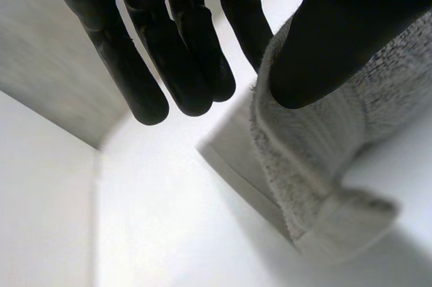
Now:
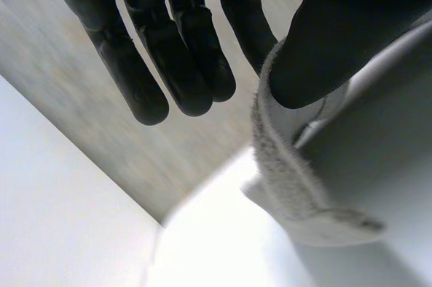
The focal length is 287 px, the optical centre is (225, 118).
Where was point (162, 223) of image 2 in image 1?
[98, 148]
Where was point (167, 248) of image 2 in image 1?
[108, 165]
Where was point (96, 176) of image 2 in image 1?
[27, 114]
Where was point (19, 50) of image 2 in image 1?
out of view
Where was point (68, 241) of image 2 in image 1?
[20, 167]
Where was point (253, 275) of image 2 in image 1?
[177, 161]
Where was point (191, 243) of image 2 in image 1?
[129, 156]
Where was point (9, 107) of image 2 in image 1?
out of view
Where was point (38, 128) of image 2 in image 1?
out of view
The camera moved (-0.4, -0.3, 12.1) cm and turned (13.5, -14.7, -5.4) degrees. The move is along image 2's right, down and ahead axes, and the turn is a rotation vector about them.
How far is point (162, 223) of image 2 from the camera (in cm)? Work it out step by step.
Match in image 1: (98, 148)
Lens distortion: small
With the camera's turn undone = (98, 148) rotated by (-13.5, 14.7, 5.4) degrees = (170, 206)
Disparity in y = 206 - 223 = -17 px
Pixels from centre = 206 - 118 = 88 px
Depth = (focal length · move down - pixels from centre · move ahead) / disparity = (287 · (-0.3) - 88 · 12.1) / (-17) = (-86.1 - 1064.8) / (-17) = -1150.9 / (-17) = 67.7 cm
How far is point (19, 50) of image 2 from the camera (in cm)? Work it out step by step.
Match in image 1: out of view, so can't triangulate
Estimated depth ≈ 57.9 cm
